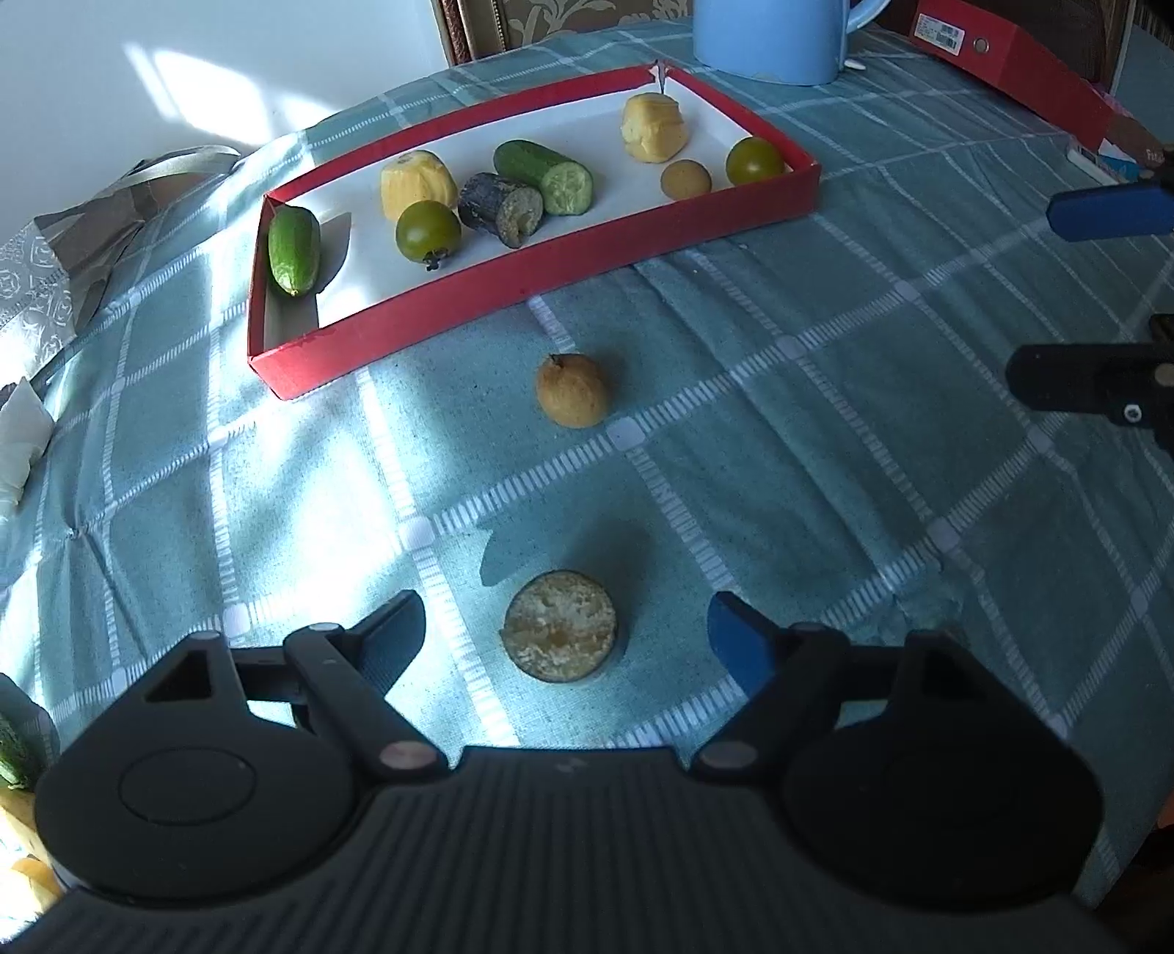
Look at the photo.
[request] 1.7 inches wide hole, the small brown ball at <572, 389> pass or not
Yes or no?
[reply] Yes.
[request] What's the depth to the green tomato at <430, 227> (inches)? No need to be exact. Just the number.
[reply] 10
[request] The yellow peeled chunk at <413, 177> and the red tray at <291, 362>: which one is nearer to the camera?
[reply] red tray
